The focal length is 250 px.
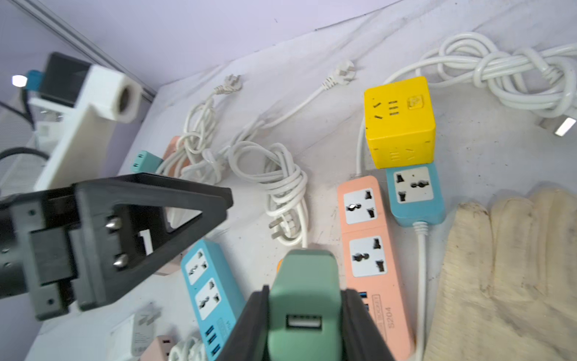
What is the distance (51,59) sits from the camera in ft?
0.531

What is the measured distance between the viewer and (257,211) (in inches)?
15.18

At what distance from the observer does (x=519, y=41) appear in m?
0.273

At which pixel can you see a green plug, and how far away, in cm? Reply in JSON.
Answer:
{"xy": [304, 314], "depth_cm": 8.7}

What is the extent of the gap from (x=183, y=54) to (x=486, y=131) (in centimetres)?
66.3

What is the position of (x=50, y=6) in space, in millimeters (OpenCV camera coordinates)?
(-560, -385, 592)

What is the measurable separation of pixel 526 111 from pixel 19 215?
0.414m

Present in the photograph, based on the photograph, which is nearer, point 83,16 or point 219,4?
point 219,4

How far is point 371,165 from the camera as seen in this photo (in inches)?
12.36

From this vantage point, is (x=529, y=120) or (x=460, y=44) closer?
(x=529, y=120)

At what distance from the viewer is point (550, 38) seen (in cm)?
25.6

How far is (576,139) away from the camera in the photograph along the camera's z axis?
0.708 feet

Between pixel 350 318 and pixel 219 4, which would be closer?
pixel 350 318

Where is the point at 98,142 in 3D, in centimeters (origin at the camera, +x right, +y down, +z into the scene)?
(-13.5, -2.6, 18.3)

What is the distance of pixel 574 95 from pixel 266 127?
14.64 inches

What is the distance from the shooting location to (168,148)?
0.537 meters

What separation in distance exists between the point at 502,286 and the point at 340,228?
15.6 centimetres

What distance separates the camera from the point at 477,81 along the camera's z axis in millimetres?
260
